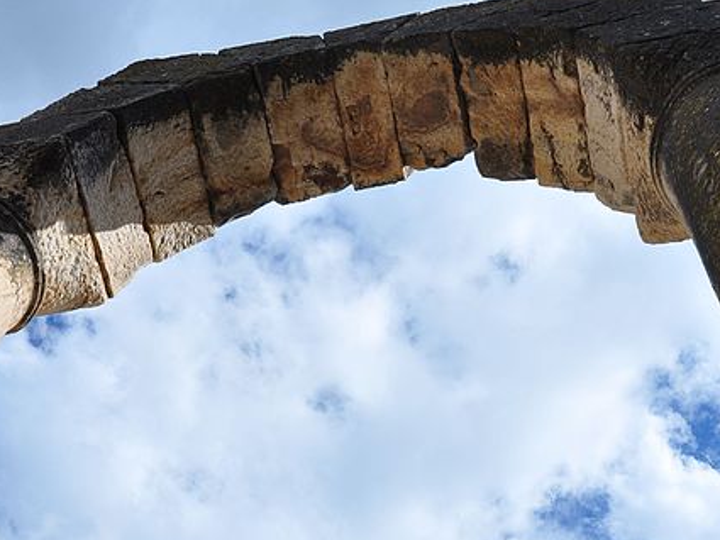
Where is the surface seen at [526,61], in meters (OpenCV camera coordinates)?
(0.90, -1.14, 5.93)

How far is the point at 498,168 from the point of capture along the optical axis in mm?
6485

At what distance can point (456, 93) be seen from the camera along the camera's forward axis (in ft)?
20.6

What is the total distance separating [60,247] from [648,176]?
9.28 feet

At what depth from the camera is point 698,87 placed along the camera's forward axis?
4.41m

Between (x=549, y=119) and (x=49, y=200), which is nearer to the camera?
(x=49, y=200)

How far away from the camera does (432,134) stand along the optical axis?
6.50m

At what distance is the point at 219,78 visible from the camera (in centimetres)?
617

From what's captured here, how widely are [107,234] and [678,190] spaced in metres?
2.91

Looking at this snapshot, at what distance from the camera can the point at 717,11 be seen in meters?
5.22

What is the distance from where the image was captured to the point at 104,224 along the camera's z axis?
18.2 feet

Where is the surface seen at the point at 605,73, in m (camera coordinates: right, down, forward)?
(1.19, -0.95, 5.29)

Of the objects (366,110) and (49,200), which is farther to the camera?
(366,110)

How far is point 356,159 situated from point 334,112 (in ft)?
1.20

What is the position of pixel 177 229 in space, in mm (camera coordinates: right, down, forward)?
(-1058, -236, 6290)

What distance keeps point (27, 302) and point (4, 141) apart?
1135 mm

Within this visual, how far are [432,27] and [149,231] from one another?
198 cm

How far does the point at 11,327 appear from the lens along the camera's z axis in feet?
15.8

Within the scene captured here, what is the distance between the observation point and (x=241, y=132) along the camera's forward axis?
20.8 feet

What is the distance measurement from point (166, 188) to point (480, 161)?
1.86 m
